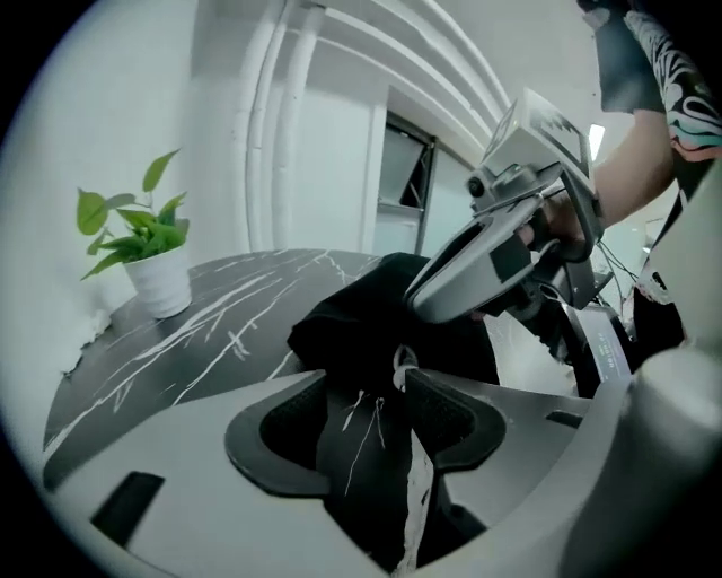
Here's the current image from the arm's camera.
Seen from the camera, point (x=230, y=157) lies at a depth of 42.5 cm.
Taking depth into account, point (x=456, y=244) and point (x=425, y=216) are 186.2 cm apart.
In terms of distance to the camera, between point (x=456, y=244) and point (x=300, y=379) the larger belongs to point (x=456, y=244).
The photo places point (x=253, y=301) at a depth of 24.8 cm.
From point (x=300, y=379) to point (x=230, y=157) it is 76.4 cm.
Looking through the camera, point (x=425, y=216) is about 173.2 cm away.
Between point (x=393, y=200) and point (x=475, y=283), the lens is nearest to point (x=475, y=283).
